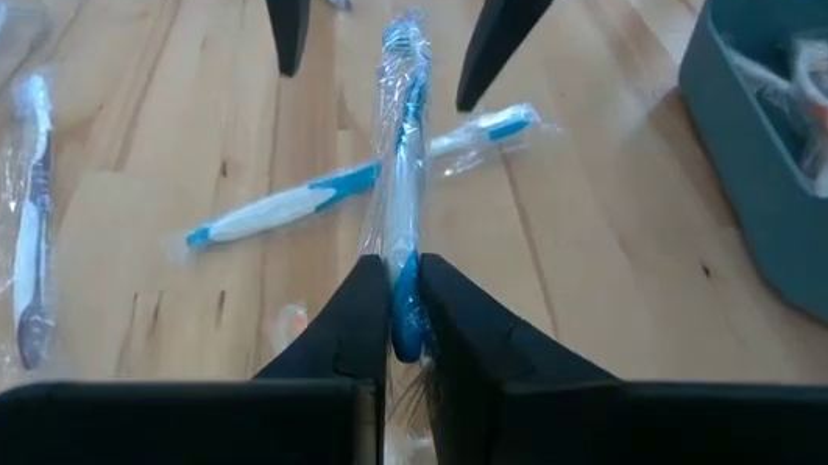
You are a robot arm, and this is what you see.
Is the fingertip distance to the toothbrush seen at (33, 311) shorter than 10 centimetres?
No.
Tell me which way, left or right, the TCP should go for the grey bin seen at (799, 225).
right
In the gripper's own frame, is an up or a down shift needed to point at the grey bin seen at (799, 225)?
down
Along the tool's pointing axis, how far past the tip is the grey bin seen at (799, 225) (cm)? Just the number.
8.3
